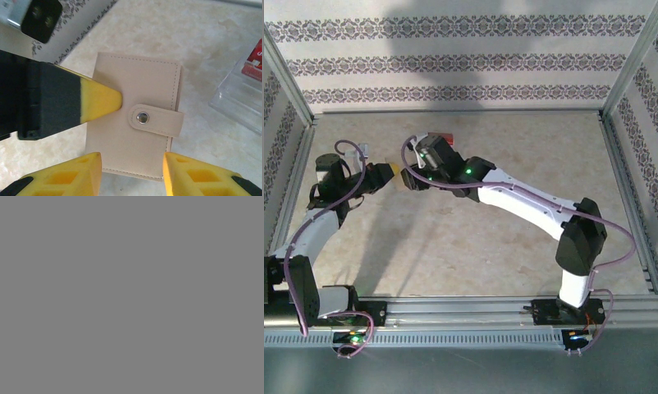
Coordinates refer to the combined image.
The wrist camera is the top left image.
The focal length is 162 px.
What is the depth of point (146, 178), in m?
0.137
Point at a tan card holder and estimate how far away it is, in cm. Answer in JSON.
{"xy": [135, 134], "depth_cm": 13.9}
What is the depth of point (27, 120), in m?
0.125
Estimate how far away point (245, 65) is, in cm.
28.9
